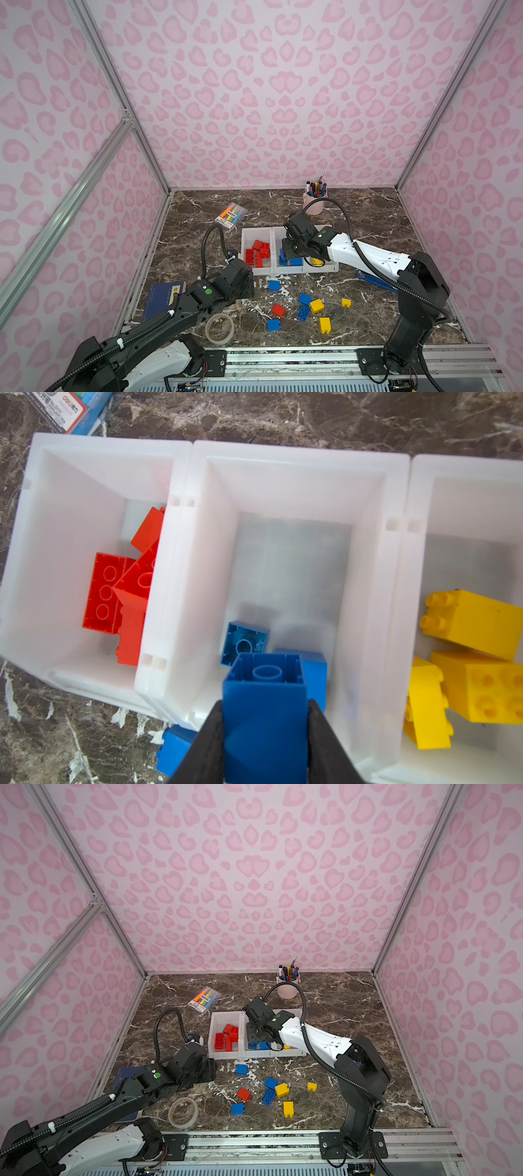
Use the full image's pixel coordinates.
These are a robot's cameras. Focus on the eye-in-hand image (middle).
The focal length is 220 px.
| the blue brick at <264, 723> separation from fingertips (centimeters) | 1.7 |
